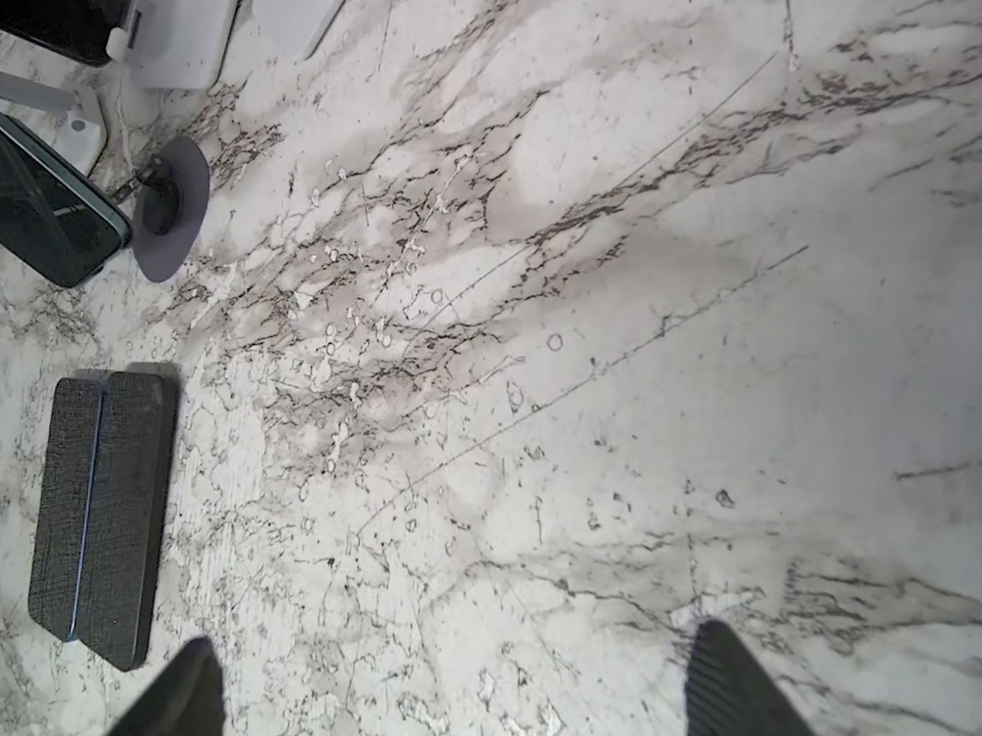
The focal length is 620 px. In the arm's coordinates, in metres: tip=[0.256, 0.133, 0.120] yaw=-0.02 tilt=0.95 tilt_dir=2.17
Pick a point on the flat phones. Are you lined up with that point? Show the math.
Flat phones: at (101, 519)
Spot straight below the gripper: (646, 593)
Error right in the image ≈ -0.311 m
Error up in the image ≈ 0.014 m
Image right, in the arm's axes = (cos(yaw), sin(yaw)) = (cos(-0.02), sin(-0.02)) = (1.000, -0.020)
Image up, in the arm's axes = (-sin(yaw), cos(yaw)) = (0.020, 1.000)
Move = error right × image right + error up × image up = -0.311 × (1.000, -0.020) + 0.014 × (0.020, 1.000) = (-0.311, 0.020) m
New position = tip + move = (0.256, 0.133) + (-0.311, 0.020) = (-0.055, 0.153) m
Distance to move = √((-0.311)² + 0.020²) = 0.312 m
Lined up (within 0.02 m)? 0.312 ≥ 0.02, so no
